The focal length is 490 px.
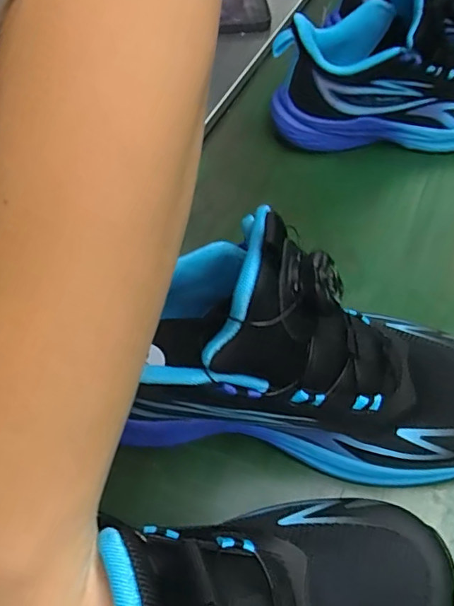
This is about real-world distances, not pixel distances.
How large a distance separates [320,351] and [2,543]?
0.154 m

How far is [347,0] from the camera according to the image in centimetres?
48.4

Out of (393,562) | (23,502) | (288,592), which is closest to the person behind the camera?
(23,502)

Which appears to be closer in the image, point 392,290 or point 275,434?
point 275,434

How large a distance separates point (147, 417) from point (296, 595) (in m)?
0.113

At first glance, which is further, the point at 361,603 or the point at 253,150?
the point at 253,150

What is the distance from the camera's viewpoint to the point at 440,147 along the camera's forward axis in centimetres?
45.7

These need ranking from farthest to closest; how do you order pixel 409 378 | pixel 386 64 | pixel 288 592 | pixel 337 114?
pixel 337 114 → pixel 386 64 → pixel 409 378 → pixel 288 592

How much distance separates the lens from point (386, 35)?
1.418 feet

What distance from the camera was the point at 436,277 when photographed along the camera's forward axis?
401 mm

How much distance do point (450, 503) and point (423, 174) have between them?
0.280 metres

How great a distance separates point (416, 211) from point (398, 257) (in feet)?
0.170

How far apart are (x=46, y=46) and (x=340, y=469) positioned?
272 millimetres

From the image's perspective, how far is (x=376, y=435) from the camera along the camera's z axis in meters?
0.270

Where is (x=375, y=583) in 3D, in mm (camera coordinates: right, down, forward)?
(68, 128, 239)

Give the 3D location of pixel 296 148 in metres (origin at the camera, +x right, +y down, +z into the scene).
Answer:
(0.066, -0.148, 0.453)

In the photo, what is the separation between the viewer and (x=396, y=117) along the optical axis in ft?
1.417

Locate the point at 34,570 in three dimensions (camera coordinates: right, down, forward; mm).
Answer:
(-50, 69, 134)

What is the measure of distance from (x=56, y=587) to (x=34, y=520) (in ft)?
0.065

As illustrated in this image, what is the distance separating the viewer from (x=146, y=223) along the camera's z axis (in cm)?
14.4

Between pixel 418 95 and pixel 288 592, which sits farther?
pixel 418 95

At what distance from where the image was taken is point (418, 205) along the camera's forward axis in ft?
1.391

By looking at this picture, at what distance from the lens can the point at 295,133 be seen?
442 mm
